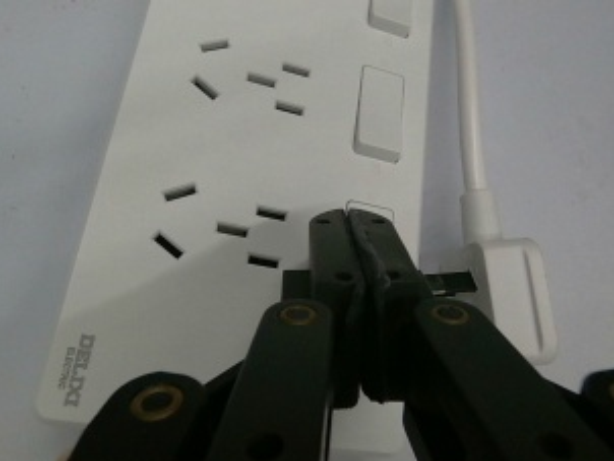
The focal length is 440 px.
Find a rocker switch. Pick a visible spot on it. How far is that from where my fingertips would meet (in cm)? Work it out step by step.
Where the fingertips would meet: pixel (356, 251), depth ≈ 11.2 cm
Rocker switch: pixel (381, 112), depth ≈ 12.8 cm
Ahead = object depth − fingertip depth = 12.8 − 11.2 = 1.6 cm
Right of the fingertips ≈ 0.9 cm
Down from the fingertips ≈ -4.0 cm
Distance = √(ahead² + right² + down²) = √(1.6² + 0.9² + (-4.0)²) = 4.4 cm
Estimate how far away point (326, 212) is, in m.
0.12
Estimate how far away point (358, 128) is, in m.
0.12
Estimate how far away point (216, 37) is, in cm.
12.2
